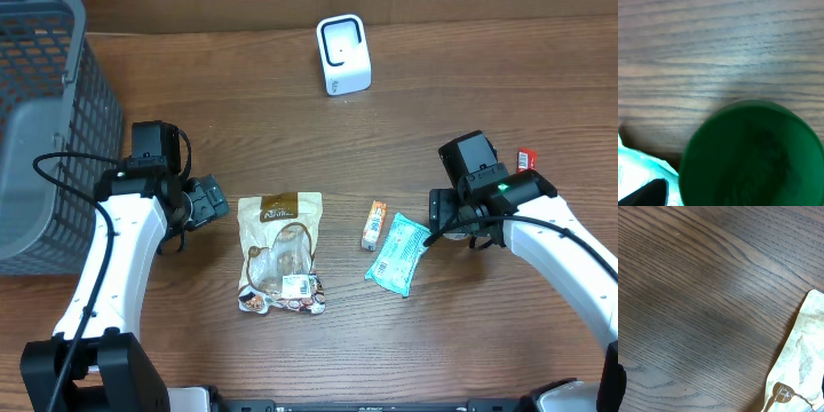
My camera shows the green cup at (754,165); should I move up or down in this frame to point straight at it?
up
